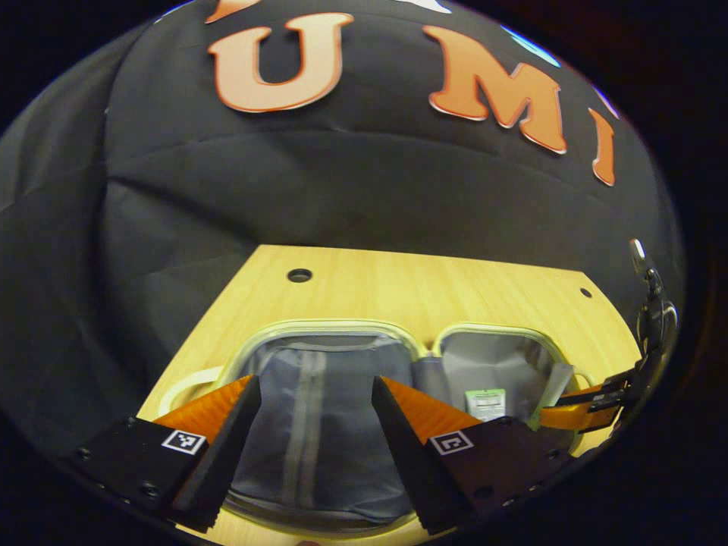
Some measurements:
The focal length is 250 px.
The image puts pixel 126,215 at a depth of 42.1 cm.
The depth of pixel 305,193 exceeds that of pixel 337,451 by 33.4 cm.
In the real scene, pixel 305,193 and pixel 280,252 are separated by 20.8 cm, point to point.
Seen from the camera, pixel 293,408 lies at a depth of 23.8 cm.
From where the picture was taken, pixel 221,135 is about 39.7 cm away.
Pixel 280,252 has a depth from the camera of 63.7 cm.
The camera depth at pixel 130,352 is 49.3 cm.
